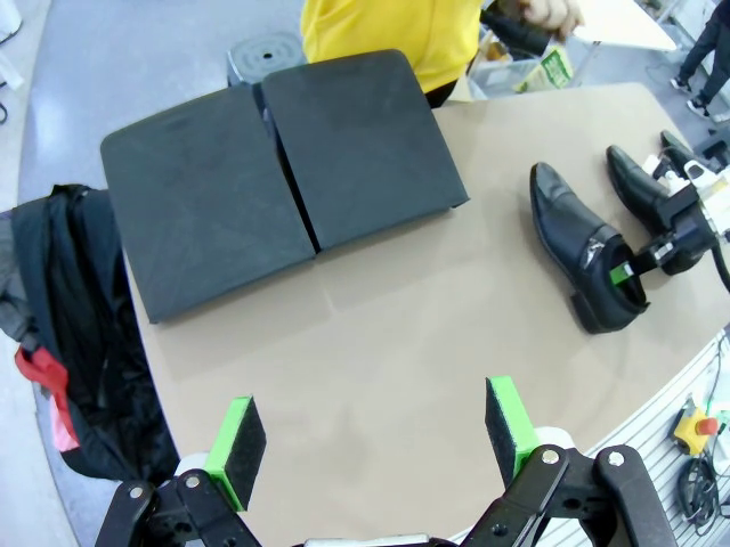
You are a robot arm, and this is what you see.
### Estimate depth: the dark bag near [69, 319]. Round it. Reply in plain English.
The dark bag near [69, 319] has a depth from the camera of 71 cm.

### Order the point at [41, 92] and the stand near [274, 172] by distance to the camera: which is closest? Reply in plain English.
Of the point at [41, 92] and the stand near [274, 172], nearest the camera position is the stand near [274, 172].

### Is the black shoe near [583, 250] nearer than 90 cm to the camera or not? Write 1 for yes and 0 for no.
1

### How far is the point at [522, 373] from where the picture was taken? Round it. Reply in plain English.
The camera is separated from the point at [522, 373] by 53 cm.

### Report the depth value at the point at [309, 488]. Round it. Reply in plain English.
The point at [309, 488] is at a depth of 45 cm.

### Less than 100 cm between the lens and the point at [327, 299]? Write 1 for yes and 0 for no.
1

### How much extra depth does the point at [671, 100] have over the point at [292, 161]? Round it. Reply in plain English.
Measured from the camera, the point at [671, 100] sits behind the point at [292, 161] by 181 cm.

